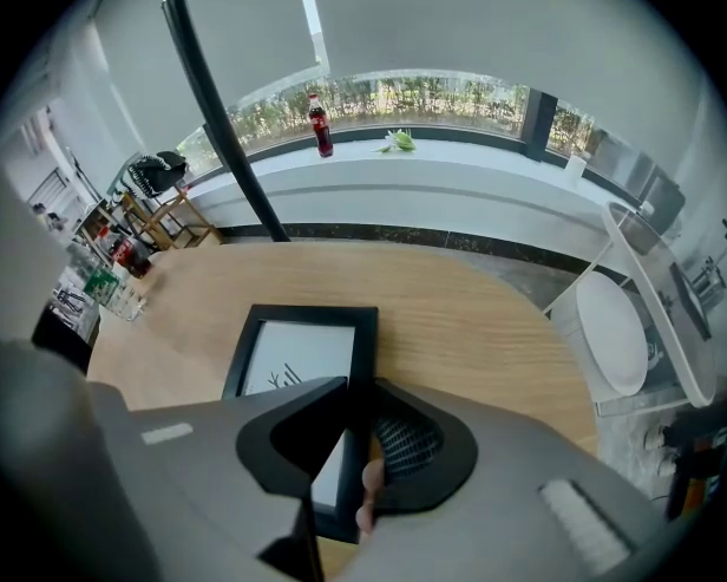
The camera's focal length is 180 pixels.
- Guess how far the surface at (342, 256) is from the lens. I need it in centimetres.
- Its depth is about 17.3 cm.
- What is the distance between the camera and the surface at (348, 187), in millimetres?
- The depth is 633 mm.
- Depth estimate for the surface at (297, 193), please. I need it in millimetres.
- It's about 699 mm away.
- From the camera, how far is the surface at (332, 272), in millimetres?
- The surface at (332, 272) sits about 165 mm away.
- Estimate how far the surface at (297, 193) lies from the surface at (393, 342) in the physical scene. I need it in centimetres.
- My estimate is 80.7 cm.
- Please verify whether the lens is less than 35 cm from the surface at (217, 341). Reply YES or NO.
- YES
